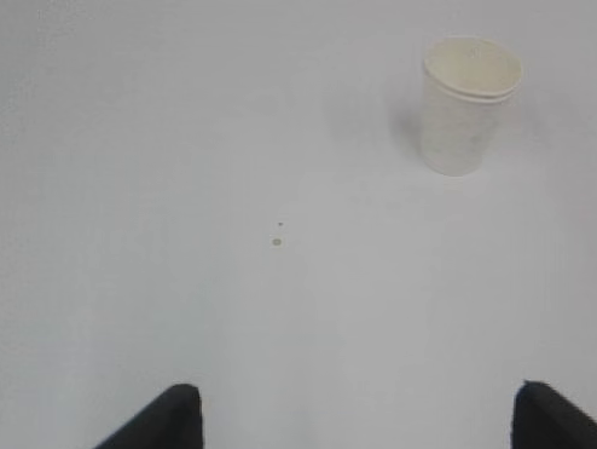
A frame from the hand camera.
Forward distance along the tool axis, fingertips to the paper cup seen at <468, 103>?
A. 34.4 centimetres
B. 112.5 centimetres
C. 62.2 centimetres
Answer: A
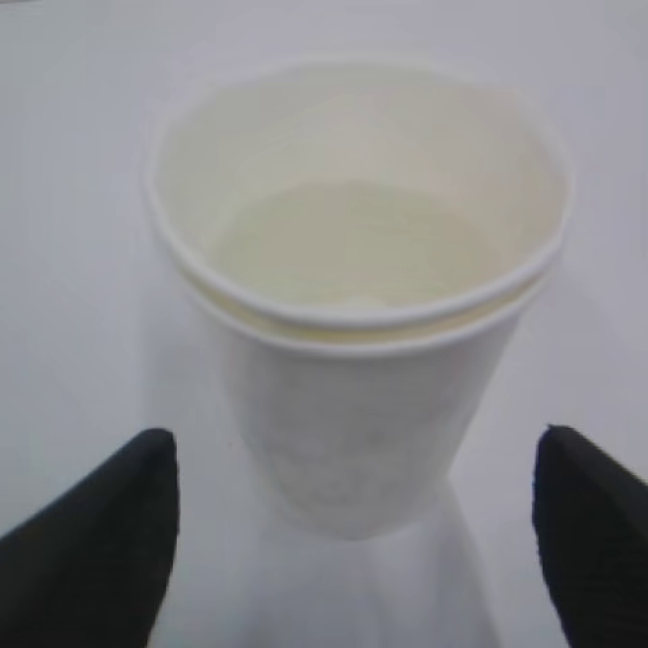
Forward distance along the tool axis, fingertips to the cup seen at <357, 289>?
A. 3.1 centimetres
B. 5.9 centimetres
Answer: B
